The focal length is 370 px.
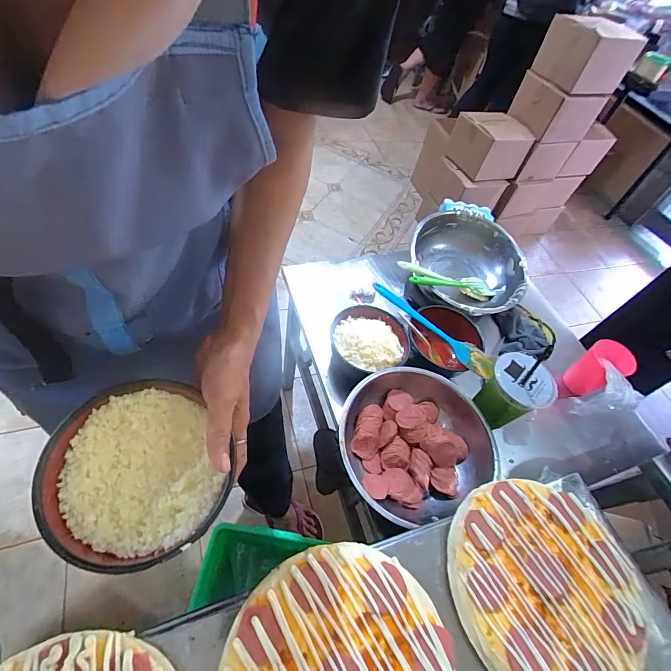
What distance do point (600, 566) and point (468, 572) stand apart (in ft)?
0.481

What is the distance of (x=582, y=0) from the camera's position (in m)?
1.649

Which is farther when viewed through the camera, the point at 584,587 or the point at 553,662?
the point at 584,587

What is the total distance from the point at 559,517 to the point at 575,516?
0.017m

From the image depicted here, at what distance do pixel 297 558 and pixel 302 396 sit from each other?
870 mm

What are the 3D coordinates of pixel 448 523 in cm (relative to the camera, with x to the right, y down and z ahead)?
(12.5, 20.8, 40.8)

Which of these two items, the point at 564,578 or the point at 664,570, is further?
the point at 664,570

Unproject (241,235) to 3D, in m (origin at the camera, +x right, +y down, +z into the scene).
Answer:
(-0.091, -0.097, 0.358)

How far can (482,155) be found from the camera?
1.517 metres

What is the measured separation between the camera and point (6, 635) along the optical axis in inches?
31.59

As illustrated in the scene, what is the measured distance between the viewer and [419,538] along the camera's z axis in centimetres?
40.3

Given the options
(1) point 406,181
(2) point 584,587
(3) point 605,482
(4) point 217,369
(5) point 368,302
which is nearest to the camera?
(4) point 217,369

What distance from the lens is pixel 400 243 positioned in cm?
177.1

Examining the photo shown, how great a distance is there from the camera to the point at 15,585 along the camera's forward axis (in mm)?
863

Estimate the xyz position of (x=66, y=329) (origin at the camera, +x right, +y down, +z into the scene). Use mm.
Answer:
(-218, -5, 300)

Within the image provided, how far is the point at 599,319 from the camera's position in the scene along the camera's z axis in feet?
5.344

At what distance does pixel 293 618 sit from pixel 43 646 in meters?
0.198

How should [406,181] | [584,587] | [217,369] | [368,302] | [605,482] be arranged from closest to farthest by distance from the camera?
1. [217,369]
2. [584,587]
3. [605,482]
4. [368,302]
5. [406,181]

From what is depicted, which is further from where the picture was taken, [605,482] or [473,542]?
[605,482]

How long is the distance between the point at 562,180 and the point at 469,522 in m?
2.161

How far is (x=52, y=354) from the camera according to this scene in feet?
1.042

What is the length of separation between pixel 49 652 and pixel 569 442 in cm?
74.0

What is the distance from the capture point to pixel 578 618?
0.362 m
